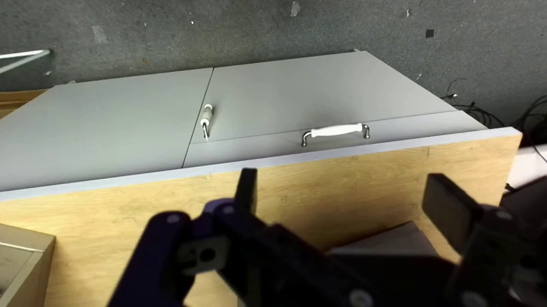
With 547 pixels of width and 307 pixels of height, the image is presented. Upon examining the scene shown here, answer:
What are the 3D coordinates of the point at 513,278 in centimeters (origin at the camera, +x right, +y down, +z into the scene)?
(6.1, 3.2, 8.0)

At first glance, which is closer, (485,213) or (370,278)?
(370,278)

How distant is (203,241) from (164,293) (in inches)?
1.32

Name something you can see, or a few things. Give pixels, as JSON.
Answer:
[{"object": "cabinet", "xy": [353, 193]}]

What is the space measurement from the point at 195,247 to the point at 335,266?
5.3 cm

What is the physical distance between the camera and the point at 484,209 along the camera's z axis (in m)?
0.123

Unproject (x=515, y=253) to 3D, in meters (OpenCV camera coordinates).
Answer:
(0.067, 0.028, 0.087)

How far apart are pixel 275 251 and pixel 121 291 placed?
0.040 metres

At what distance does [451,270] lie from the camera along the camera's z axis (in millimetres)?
89

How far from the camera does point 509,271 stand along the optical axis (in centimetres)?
8.1

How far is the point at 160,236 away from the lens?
98 mm

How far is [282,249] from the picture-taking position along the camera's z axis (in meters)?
0.087

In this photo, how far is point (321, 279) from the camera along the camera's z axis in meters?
0.074

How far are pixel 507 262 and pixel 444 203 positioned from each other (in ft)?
0.192

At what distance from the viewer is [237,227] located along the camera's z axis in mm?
105

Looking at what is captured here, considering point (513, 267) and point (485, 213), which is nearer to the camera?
point (513, 267)

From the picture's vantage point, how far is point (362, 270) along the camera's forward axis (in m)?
0.087
